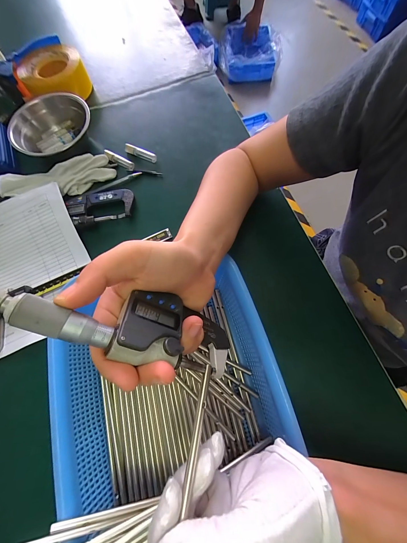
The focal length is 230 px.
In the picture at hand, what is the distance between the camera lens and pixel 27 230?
333 mm

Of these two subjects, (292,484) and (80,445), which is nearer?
(292,484)

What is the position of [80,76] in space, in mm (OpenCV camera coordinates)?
(-227, -361, 421)

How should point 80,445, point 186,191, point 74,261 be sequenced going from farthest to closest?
point 186,191, point 74,261, point 80,445

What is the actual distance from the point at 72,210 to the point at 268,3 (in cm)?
192.4

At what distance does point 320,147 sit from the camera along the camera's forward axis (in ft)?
0.728

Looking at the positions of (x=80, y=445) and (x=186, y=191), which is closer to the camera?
(x=80, y=445)

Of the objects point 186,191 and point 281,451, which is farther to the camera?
point 186,191

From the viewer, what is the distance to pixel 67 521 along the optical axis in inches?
7.20

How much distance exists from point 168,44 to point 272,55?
1.223 m

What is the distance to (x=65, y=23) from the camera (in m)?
1.570

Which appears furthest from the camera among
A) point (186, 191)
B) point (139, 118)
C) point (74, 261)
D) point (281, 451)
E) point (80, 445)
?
point (139, 118)

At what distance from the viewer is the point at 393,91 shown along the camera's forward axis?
0.165 metres

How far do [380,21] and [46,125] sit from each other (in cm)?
189.9

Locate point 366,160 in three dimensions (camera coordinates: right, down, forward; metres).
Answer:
(0.148, -0.101, 0.207)

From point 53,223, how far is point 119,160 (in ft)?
0.489

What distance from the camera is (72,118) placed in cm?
39.2

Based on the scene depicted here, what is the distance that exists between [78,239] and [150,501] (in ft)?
1.029

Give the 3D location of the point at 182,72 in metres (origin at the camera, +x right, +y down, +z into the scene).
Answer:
(-0.042, -0.396, 0.451)

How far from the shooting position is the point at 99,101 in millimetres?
449

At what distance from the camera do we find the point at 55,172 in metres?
0.350

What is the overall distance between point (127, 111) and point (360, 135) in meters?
0.402

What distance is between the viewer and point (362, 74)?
0.179 metres
